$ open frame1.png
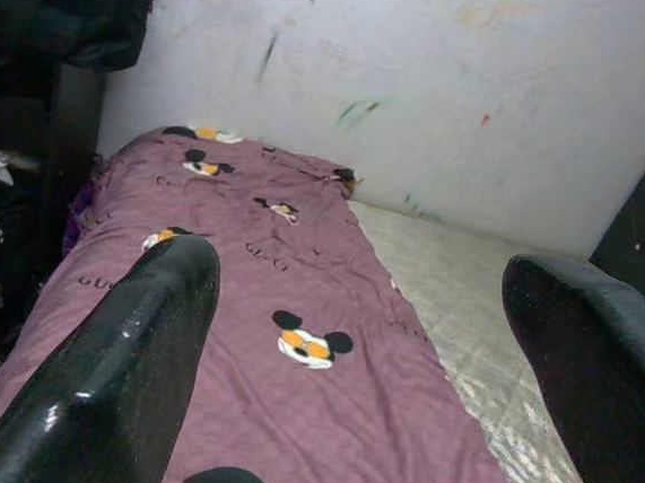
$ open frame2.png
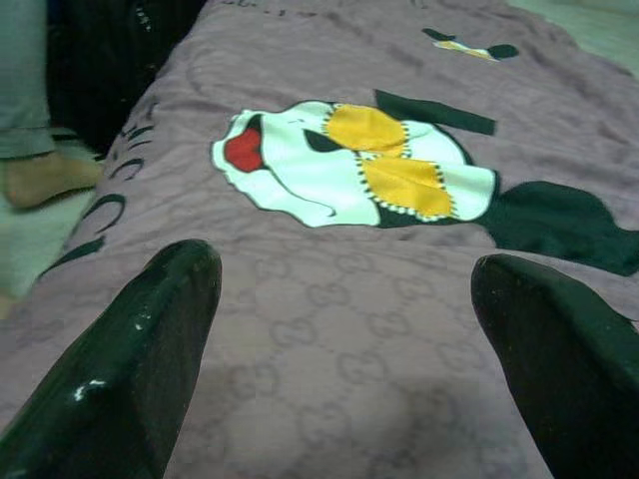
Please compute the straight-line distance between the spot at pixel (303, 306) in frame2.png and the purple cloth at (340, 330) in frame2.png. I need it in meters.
0.018m
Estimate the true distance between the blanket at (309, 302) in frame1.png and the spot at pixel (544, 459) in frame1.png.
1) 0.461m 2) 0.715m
1) 0.461m
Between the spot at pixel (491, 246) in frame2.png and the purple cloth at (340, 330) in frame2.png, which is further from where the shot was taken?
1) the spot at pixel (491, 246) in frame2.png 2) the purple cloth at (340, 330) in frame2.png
1) the spot at pixel (491, 246) in frame2.png
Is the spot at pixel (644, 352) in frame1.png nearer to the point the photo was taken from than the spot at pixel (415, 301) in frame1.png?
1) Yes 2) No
1) Yes
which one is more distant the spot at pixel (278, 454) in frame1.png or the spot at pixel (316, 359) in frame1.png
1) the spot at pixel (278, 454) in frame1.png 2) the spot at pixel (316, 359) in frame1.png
2) the spot at pixel (316, 359) in frame1.png
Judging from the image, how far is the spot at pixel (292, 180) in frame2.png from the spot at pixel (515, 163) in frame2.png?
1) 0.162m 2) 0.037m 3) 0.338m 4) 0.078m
1) 0.162m
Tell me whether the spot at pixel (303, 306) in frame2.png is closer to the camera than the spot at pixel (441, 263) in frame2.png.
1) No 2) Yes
2) Yes
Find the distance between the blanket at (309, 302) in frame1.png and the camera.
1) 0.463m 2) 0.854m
2) 0.854m
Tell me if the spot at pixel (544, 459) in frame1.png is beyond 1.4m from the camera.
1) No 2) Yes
1) No
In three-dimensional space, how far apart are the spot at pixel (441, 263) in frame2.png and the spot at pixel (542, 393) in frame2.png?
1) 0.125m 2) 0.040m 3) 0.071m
1) 0.125m
